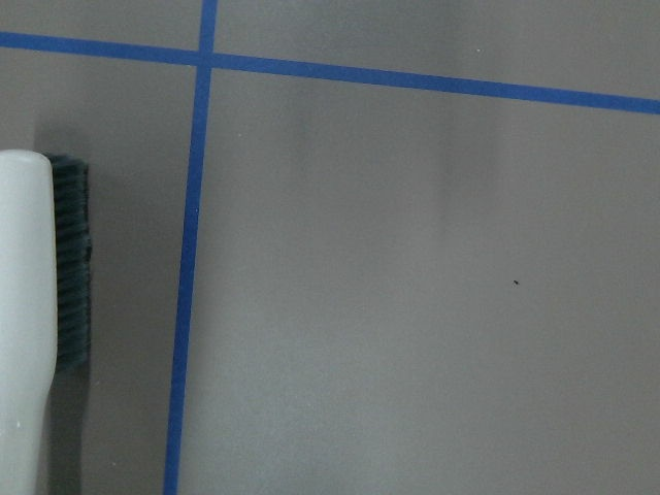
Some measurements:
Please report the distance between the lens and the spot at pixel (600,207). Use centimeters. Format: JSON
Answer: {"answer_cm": 34.3}
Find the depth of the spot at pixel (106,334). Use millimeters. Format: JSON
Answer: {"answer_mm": 337}
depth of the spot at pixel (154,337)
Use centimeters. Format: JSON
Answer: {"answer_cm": 33.8}
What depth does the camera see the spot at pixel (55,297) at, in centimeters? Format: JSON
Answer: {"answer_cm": 29.1}
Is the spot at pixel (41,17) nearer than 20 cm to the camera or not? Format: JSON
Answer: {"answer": false}
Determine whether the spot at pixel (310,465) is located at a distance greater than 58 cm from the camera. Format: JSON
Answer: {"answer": false}
